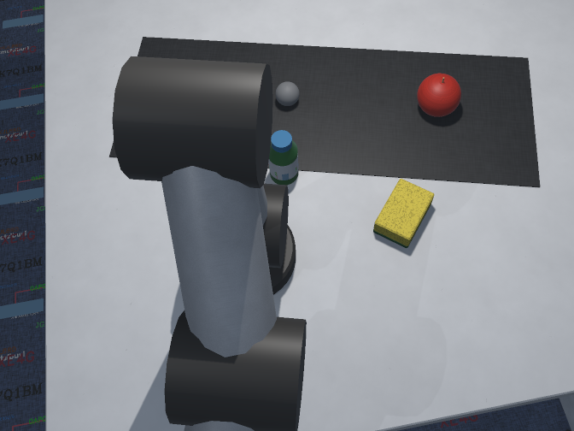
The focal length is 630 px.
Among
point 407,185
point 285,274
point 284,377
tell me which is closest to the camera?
point 284,377

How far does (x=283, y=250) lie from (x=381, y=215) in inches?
6.61

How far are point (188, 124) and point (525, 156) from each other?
0.656 m

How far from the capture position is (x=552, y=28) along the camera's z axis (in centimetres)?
109.3

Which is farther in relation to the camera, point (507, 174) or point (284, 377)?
point (507, 174)

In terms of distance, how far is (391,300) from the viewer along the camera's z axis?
87.3 centimetres

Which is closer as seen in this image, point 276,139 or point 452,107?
point 276,139

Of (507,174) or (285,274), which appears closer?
(285,274)

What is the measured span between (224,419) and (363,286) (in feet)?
1.247

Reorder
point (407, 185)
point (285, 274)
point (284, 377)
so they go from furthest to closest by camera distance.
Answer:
point (407, 185)
point (285, 274)
point (284, 377)

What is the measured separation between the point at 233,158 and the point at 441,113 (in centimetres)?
56.8

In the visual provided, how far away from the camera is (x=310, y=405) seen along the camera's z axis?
811 mm

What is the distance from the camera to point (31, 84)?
227.1cm

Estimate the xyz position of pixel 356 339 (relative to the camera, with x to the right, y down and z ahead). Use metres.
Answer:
(0.095, 0.169, 0.849)

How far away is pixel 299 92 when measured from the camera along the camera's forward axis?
101.9 centimetres

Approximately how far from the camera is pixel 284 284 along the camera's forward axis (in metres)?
0.880

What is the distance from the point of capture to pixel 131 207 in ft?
3.145

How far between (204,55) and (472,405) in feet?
2.333

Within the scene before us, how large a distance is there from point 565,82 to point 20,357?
62.14 inches

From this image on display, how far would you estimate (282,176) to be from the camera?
0.941 meters

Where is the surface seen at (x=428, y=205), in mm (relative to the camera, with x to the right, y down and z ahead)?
(205, -14, 906)

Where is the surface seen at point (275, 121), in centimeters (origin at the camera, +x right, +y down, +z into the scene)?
(-1.9, -15.3, 102.1)

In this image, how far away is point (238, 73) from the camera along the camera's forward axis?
0.503 m
